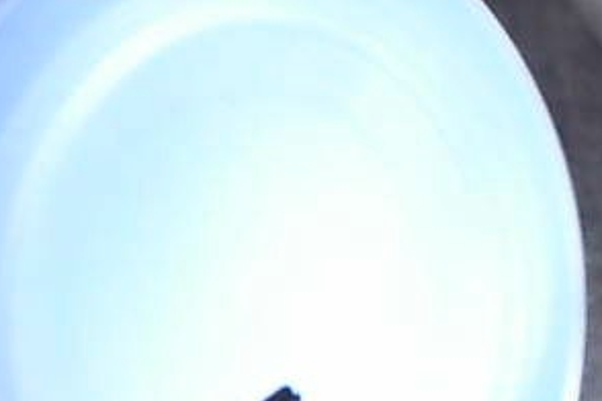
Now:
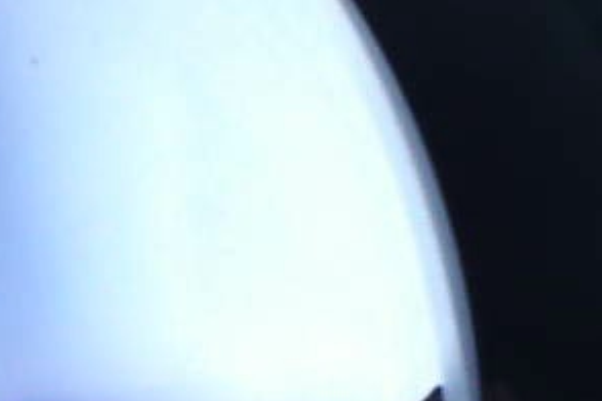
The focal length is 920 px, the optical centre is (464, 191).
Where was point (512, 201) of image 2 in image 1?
out of view
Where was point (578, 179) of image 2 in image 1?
out of view
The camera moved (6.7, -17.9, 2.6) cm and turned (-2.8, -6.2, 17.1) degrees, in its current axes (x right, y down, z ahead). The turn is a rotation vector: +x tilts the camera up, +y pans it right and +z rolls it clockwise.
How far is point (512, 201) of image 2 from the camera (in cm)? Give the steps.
Match in image 1: out of view, so can't triangulate
Depth by eye ~ 14.0 cm
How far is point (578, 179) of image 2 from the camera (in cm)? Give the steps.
Match in image 1: out of view, so can't triangulate
Depth by eye ~ 13.5 cm
